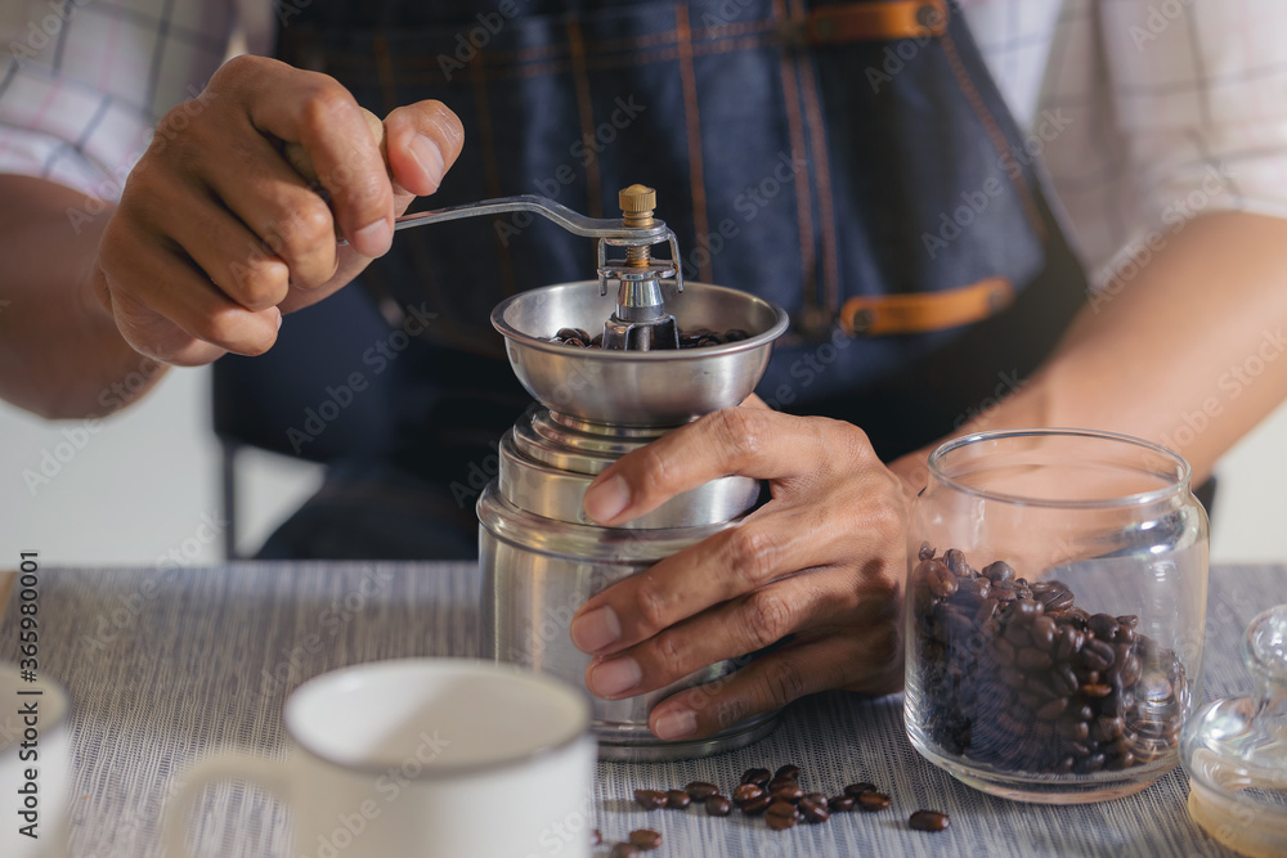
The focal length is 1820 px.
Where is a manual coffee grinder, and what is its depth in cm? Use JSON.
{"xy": [602, 432], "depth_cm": 58.1}
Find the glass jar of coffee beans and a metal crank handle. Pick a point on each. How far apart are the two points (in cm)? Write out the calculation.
Glass jar of coffee beans: at (1055, 612), depth ≈ 55.4 cm
Metal crank handle: at (541, 210), depth ≈ 59.2 cm
Gap in the image plane ≈ 20.3 cm
Depth gap = 59.2 - 55.4 = 3.8 cm
Straight-line distance = √(gap in the image plane² + depth gap²) = √(20.3² + 3.8²) = 20.7 cm
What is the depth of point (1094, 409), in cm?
76.6
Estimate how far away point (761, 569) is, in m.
0.575
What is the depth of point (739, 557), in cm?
57.2
